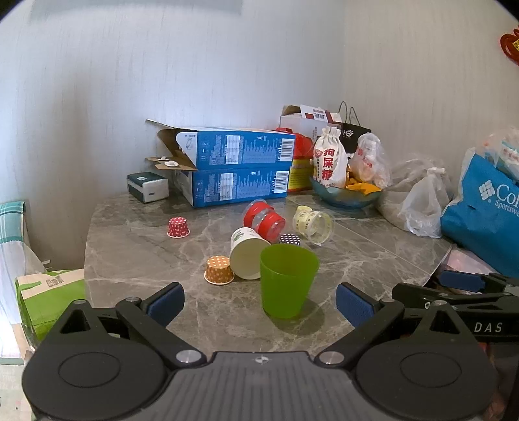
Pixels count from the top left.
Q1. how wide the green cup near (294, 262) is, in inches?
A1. roughly 2.5in

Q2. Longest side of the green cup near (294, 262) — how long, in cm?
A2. roughly 10.0cm

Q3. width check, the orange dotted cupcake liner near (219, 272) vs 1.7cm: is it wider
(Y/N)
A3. Y

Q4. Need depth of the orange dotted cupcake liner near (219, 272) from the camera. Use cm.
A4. roughly 36.2cm

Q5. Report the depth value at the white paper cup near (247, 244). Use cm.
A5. roughly 36.6cm

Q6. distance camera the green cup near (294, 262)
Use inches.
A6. roughly 12.6in

